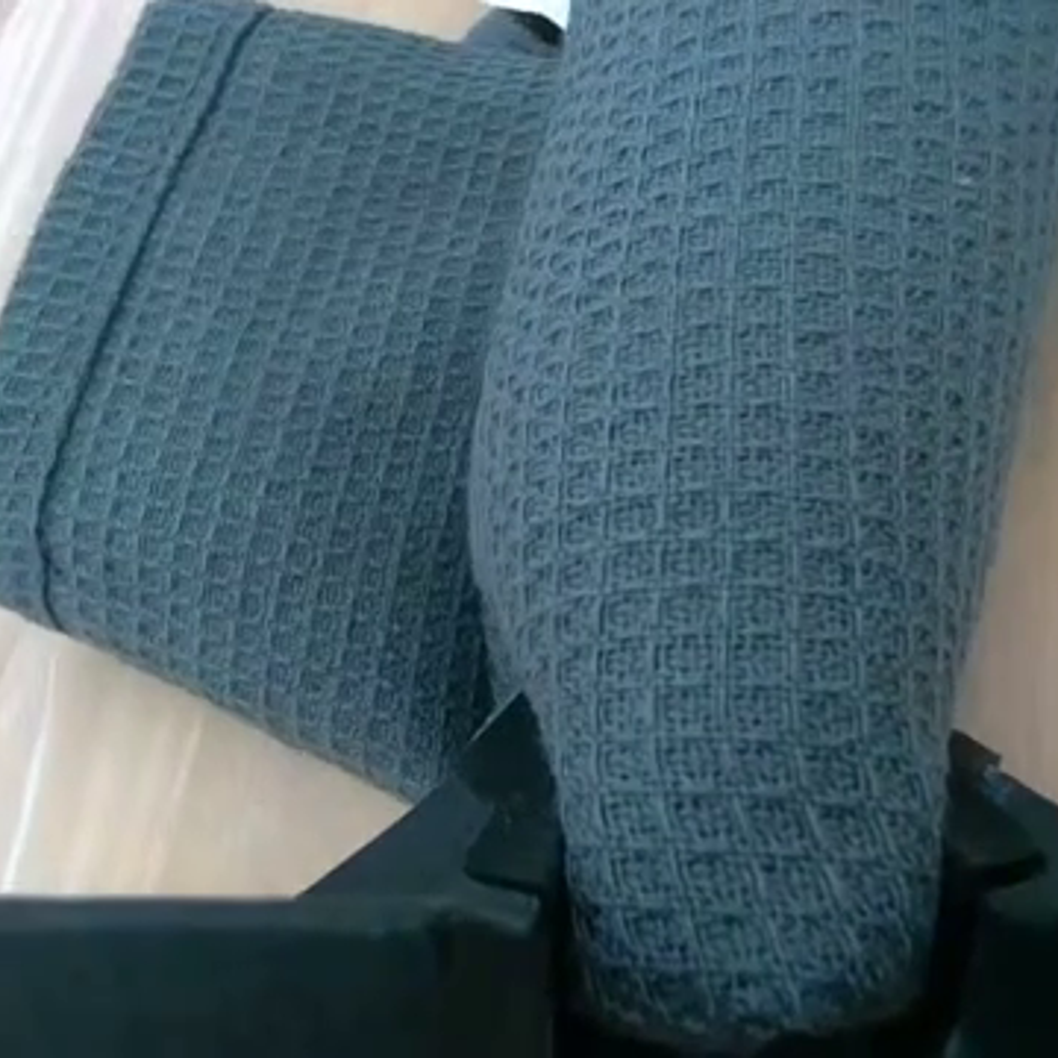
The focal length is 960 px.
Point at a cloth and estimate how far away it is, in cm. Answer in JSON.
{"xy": [809, 171], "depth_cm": 8.0}
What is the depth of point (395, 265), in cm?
12.6
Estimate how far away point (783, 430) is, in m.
0.075
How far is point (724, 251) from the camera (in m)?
0.078
